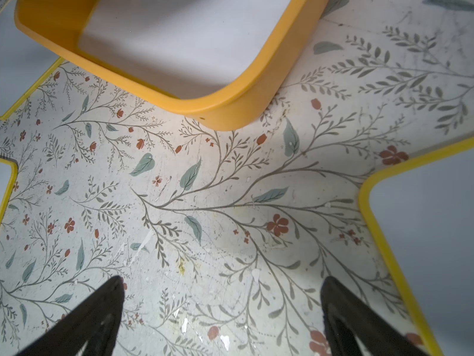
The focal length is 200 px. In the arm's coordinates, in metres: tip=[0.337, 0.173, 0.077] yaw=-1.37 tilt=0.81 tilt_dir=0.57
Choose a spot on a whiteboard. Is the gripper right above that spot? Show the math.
Whiteboard: at (445, 208)
Going straight down, the gripper lands at: (256, 268)
Gap right in the image ≈ 0.120 m
Gap up in the image ≈ 0.039 m
Image right, in the arm's axes = (cos(yaw), sin(yaw)) = (cos(-1.37), sin(-1.37)) = (0.199, -0.980)
Image up, in the arm's axes = (-sin(yaw), cos(yaw)) = (0.980, 0.199)
Move = gap right · image right + gap up · image up = 0.120 · (0.199, -0.980) + 0.039 · (0.980, 0.199) = (0.062, -0.110) m
Target = tip + move = (0.337, 0.173) + (0.062, -0.110) = (0.399, 0.063) m
Distance to move = √(0.062² + (-0.110)²) = 0.126 m
Lined up (within 0.02 m)? 0.126 ≥ 0.02, so no
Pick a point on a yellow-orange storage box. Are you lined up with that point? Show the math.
Yellow-orange storage box: at (204, 57)
Going straight down, the gripper lands at: (256, 268)
Gap right in the image ≈ -0.046 m
Gap up in the image ≈ 0.190 m
Image right, in the arm's axes = (cos(yaw), sin(yaw)) = (cos(-1.37), sin(-1.37)) = (0.199, -0.980)
Image up, in the arm's axes = (-sin(yaw), cos(yaw)) = (0.980, 0.199)
Move = gap right · image right + gap up · image up = -0.046 · (0.199, -0.980) + 0.190 · (0.980, 0.199) = (0.177, 0.083) m
Target = tip + move = (0.337, 0.173) + (0.177, 0.083) = (0.514, 0.256) m
Distance to move = √(0.177² + 0.083²) = 0.195 m
Lined up (within 0.02 m)? 0.195 ≥ 0.02, so no
